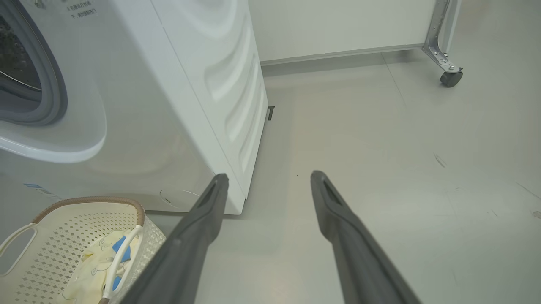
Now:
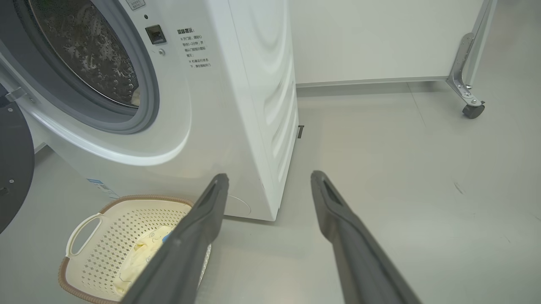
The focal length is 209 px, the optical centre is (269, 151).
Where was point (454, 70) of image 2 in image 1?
[429, 37]
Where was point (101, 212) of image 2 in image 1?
[35, 221]
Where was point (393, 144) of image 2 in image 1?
[369, 119]
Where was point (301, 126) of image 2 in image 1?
[271, 106]
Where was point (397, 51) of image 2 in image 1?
[369, 17]
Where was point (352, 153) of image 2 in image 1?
[326, 131]
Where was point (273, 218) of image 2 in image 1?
[238, 211]
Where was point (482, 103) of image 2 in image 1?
[459, 69]
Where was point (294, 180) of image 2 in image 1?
[264, 166]
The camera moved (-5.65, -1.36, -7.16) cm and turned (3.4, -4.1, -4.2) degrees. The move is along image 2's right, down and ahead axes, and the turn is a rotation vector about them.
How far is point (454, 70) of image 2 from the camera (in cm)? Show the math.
In image 1: (429, 37)
Lens distortion: too large to triangulate
Depth ≈ 75.3 cm
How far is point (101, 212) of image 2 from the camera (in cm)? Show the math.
In image 1: (35, 221)
Lens distortion: too large to triangulate
Depth ≈ 52.0 cm
